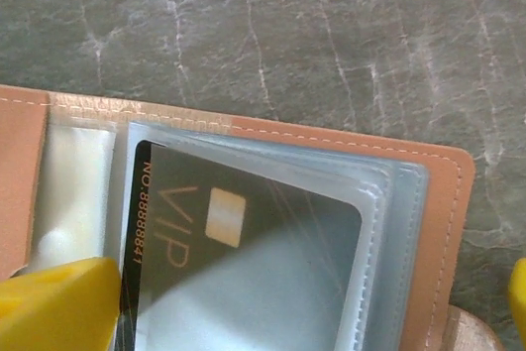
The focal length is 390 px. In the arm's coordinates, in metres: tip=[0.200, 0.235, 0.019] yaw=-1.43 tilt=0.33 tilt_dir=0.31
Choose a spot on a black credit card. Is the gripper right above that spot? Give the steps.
Black credit card: at (242, 255)
Spot straight below the gripper: (316, 278)
Gap right in the picture ~ -0.016 m
Gap up in the picture ~ 0.008 m
Picture right, in the arm's axes = (cos(yaw), sin(yaw)) = (cos(-1.43), sin(-1.43)) = (0.140, -0.990)
Picture up, in the arm's axes = (-sin(yaw), cos(yaw)) = (0.990, 0.140)
Move = gap right * picture right + gap up * picture up = -0.016 * (0.140, -0.990) + 0.008 * (0.990, 0.140) = (0.006, 0.017) m
New position = tip + move = (0.200, 0.235) + (0.006, 0.017) = (0.206, 0.252) m
Distance to move = sqrt(0.006**2 + 0.017**2) = 0.018 m
Lined up (within 0.02 m)? 0.018 < 0.02, so yes
